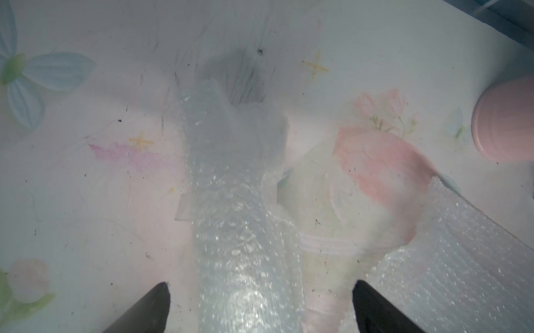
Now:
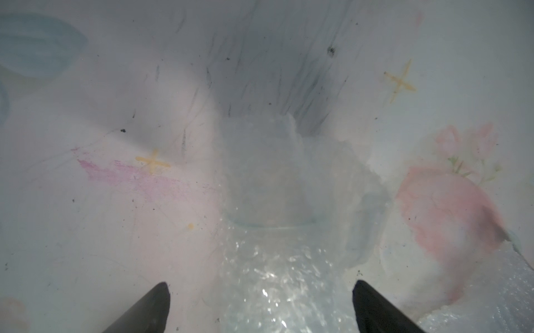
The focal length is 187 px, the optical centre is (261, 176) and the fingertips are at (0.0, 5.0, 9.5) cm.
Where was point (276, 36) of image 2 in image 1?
[220, 46]
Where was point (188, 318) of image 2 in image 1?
[176, 272]
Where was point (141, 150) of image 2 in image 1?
[133, 133]
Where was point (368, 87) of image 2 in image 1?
[292, 72]
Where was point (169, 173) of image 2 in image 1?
[153, 149]
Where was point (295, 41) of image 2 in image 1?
[233, 48]
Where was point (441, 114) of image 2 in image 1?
[354, 85]
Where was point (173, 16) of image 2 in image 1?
[150, 41]
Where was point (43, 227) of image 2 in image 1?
[63, 198]
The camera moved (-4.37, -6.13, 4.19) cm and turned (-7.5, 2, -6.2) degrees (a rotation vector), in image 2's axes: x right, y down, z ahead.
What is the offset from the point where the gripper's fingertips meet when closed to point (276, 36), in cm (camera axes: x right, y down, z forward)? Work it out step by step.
Same point in image 1: (220, 46)
Lens distortion: small
Without the rotation = (220, 46) rotated by (7.5, -2, 6.2) degrees = (226, 0)
Shift in x = 226 - 276 = -50 px
Pixels from centre = 226 - 261 = -35 px
Depth = (focal length * move right - pixels from centre * move ahead) / shift = (187 * (-4.37) - (-35) * 4.19) / (-50) = (-817.19 - (-146.65)) / (-50) = -670.54 / (-50) = 13.4 cm
Right of the camera: about 1.1 cm
Down from the camera: about -9.5 cm
Offset = (right, down, depth) - fingertips = (1.1, -9.5, 13.4) - (0.0, 5.0, 9.5) = (1.1, -14.5, 3.9) cm
Between the fingers? no
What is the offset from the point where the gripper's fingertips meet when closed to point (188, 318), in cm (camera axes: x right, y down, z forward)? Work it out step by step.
Same point in image 1: (176, 272)
Lens distortion: small
Without the rotation = (176, 272) rotated by (7.5, -2, 6.2) degrees = (164, 235)
Shift in y = 235 - 318 = -83 px
Pixels from centre = 235 - 176 = 59 px
Depth = (focal length * move down - pixels from centre * move ahead) / shift = (187 * (-6.13) - 59 * 4.19) / (-83) = (-1146.31 - 247.21) / (-83) = -1393.52 / (-83) = 16.8 cm
Right of the camera: about -6.6 cm
Down from the camera: about 11.9 cm
Offset = (right, down, depth) - fingertips = (-6.6, 11.9, 16.8) - (0.0, 5.0, 9.5) = (-6.6, 6.9, 7.3) cm
Between the fingers? no
